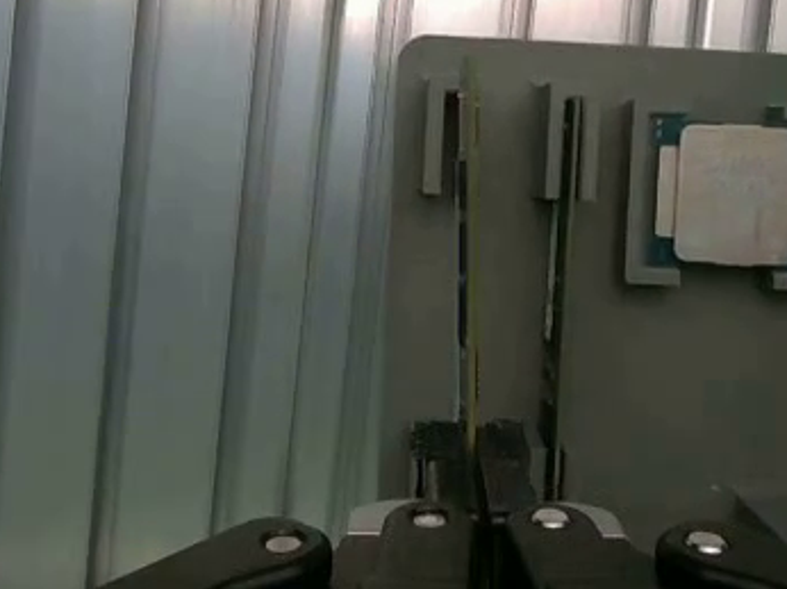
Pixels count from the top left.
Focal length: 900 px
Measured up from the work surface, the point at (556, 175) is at 3 cm.
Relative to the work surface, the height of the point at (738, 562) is 20 cm.
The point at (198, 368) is 0 cm above the work surface.
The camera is 29 cm above the work surface.
